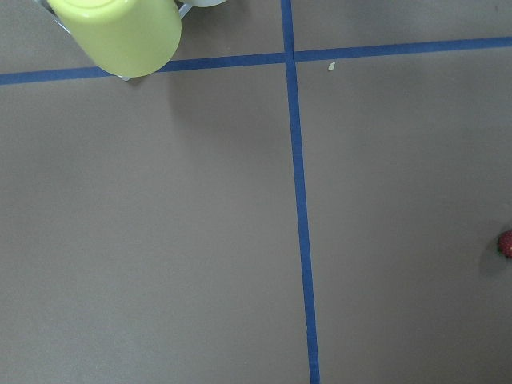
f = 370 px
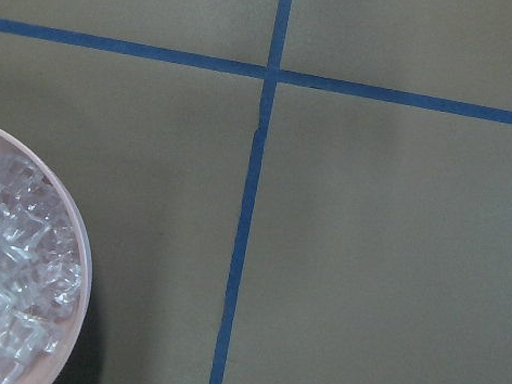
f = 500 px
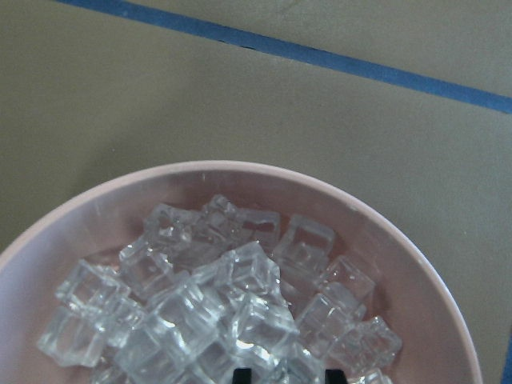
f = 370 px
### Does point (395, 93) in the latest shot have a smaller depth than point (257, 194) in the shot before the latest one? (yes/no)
Yes.

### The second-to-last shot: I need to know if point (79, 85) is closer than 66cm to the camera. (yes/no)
Yes.

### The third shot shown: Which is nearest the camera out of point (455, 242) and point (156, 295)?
point (156, 295)

